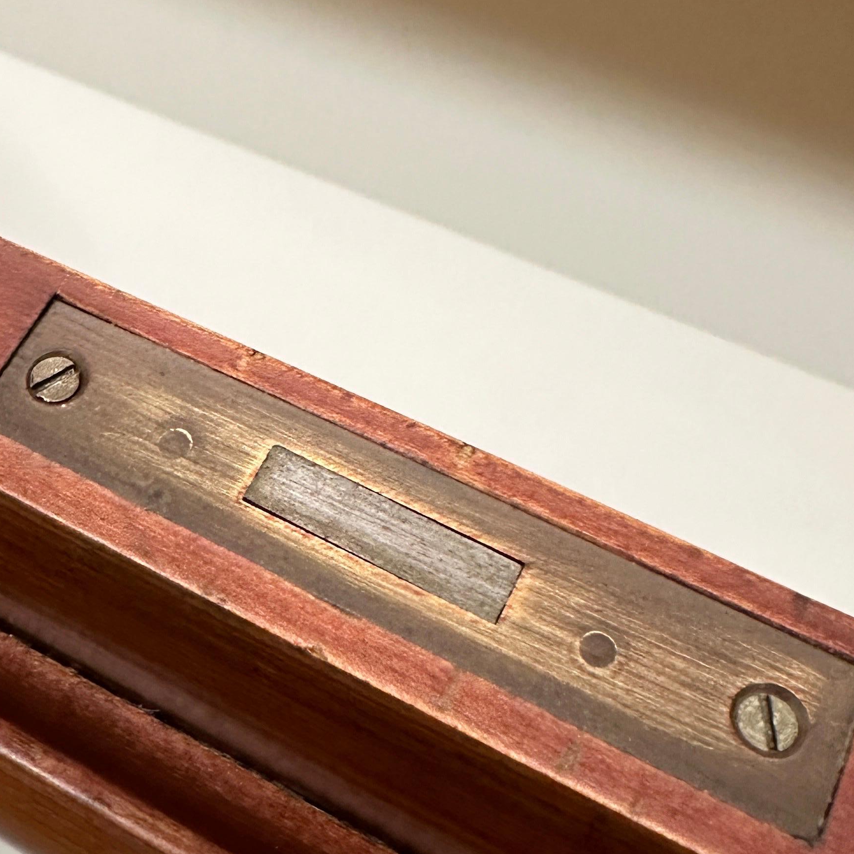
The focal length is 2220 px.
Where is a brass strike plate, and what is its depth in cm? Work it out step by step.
Position in the image: (443, 563)
Edges: (14, 356), (840, 761)
Apparent span = sqrt((840 - 14)^2 + (761 - 356)^2) = 920 px
True span: about 6.7 cm
Depth = focal length * true span / apparent span = 2220 * 6.7 / 920 = 16.2 cm
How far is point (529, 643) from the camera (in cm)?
15.8
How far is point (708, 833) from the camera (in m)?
0.151
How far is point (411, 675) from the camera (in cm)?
15.8
